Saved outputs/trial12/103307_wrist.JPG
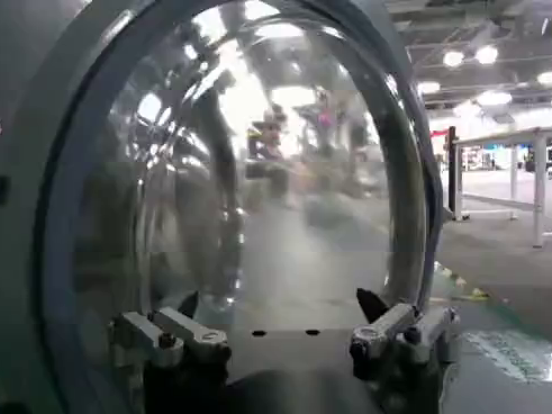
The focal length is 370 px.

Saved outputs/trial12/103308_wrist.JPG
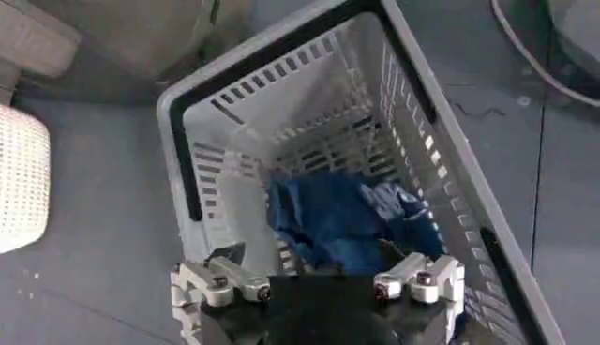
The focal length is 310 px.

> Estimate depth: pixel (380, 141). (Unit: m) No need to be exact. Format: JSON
{"answer_m": 0.5}
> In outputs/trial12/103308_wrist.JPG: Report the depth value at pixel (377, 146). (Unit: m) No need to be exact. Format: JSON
{"answer_m": 0.5}
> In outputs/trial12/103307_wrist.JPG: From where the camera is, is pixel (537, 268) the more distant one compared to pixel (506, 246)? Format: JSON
{"answer": false}
